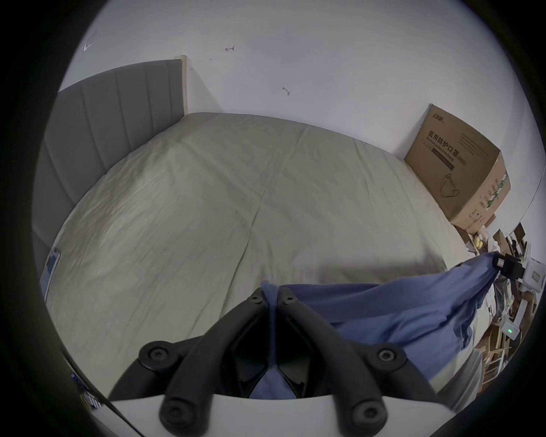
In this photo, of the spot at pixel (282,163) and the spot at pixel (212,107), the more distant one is the spot at pixel (212,107).
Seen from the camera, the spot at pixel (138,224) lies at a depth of 24 cm.
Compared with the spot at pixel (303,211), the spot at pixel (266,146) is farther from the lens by 17 cm.
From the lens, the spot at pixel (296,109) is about 76 cm away.
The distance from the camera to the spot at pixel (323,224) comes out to 32 cm.
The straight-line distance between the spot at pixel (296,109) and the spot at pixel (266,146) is 48 cm.
